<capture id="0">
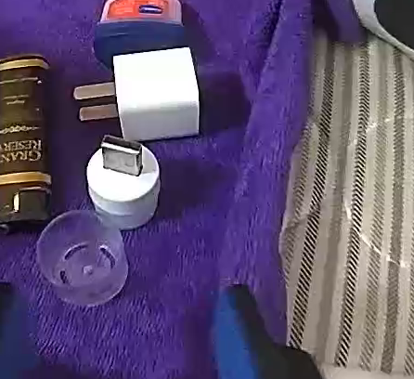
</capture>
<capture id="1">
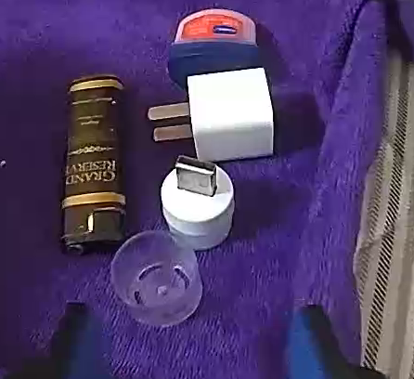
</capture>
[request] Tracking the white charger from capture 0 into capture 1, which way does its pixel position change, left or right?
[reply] Right.
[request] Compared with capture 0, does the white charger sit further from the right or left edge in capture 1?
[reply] Left.
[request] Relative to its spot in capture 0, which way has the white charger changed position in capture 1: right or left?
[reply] Right.
